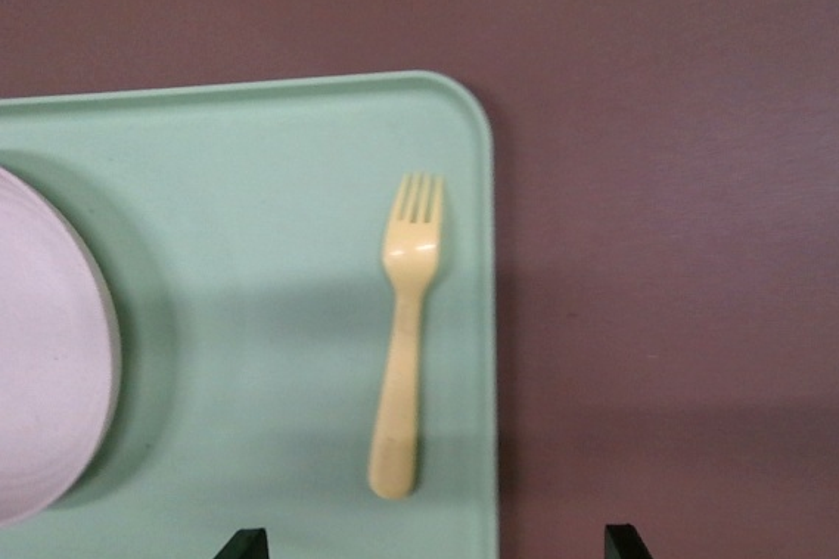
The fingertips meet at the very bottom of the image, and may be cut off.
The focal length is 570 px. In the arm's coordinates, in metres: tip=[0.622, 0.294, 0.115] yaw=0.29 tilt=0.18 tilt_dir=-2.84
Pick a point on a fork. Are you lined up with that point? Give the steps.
Fork: at (415, 227)
Spot straight below the gripper: (492, 424)
Error right in the image ≈ -0.035 m
Error up in the image ≈ 0.094 m
Image right, in the arm's axes = (cos(yaw), sin(yaw)) = (cos(0.29), sin(0.29)) = (0.958, 0.286)
Image up, in the arm's axes = (-sin(yaw), cos(yaw)) = (-0.286, 0.958)
Move = error right × image right + error up × image up = -0.035 × (0.958, 0.286) + 0.094 × (-0.286, 0.958) = (-0.060, 0.080) m
Goal = tip + move = (0.622, 0.294) + (-0.060, 0.080) = (0.562, 0.374) m
Length of the move = √((-0.060)² + 0.080²) = 0.100 m
Lined up (within 0.02 m)? 0.100 ≥ 0.02, so no
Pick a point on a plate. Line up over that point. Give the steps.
Plate: at (61, 350)
Spot straight below the gripper: (492, 424)
Error right in the image ≈ -0.229 m
Error up in the image ≈ 0.034 m
Image right, in the arm's axes = (cos(yaw), sin(yaw)) = (cos(0.29), sin(0.29)) = (0.958, 0.286)
Image up, in the arm's axes = (-sin(yaw), cos(yaw)) = (-0.286, 0.958)
Move = error right × image right + error up × image up = -0.229 × (0.958, 0.286) + 0.034 × (-0.286, 0.958) = (-0.229, -0.033) m
Goal = tip + move = (0.622, 0.294) + (-0.229, -0.033) = (0.393, 0.261) m
Length of the move = √((-0.229)² + (-0.033)²) = 0.231 m
Lined up already (within 0.02 m)? 0.231 ≥ 0.02, so no
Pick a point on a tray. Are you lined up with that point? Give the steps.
Tray: at (227, 207)
Spot straight below the gripper: (492, 424)
Error right in the image ≈ -0.130 m
Error up in the image ≈ 0.106 m
Image right, in the arm's axes = (cos(yaw), sin(yaw)) = (cos(0.29), sin(0.29)) = (0.958, 0.286)
Image up, in the arm's axes = (-sin(yaw), cos(yaw)) = (-0.286, 0.958)
Move = error right × image right + error up × image up = -0.130 × (0.958, 0.286) + 0.106 × (-0.286, 0.958) = (-0.155, 0.064) m
Goal = tip + move = (0.622, 0.294) + (-0.155, 0.064) = (0.467, 0.358) m
Length of the move = √((-0.155)² + 0.064²) = 0.168 m
Lined up (within 0.02 m)? 0.168 ≥ 0.02, so no
